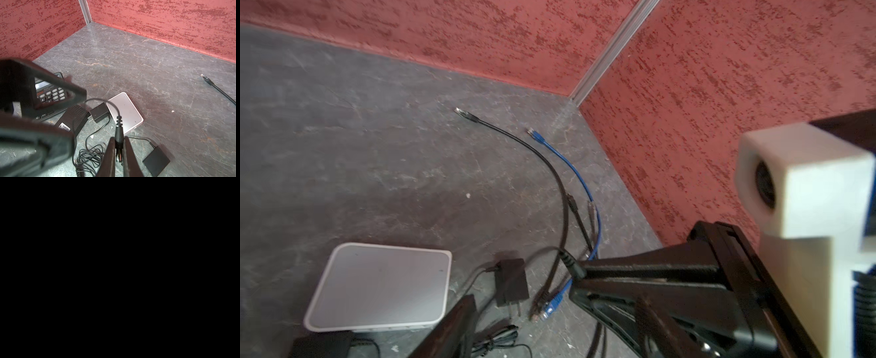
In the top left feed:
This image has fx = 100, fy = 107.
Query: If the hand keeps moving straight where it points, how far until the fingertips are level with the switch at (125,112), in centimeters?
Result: approx. 15.8 cm
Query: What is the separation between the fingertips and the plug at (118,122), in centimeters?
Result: approx. 1.8 cm
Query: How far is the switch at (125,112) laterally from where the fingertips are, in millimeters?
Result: right: 25 mm
